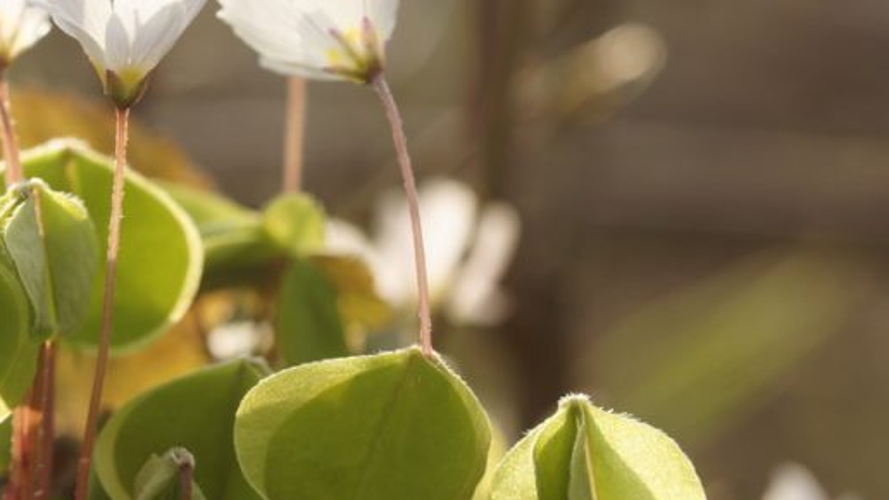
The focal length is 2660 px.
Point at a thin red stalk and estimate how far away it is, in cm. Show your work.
Location: (410, 202)
Edges: (383, 75), (431, 350)
Size in the image = sqrt((431 - 383)**2 + (350 - 75)**2) = 279 px
Physical size ~ 1.9 cm
Depth = focal length * physical size / size in the image = 2660 * 1.9 / 279 = 18.1 cm
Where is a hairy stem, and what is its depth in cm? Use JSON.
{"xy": [93, 397], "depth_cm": 18.0}
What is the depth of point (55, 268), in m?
0.178
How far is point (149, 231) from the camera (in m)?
0.198
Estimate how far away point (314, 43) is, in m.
0.183
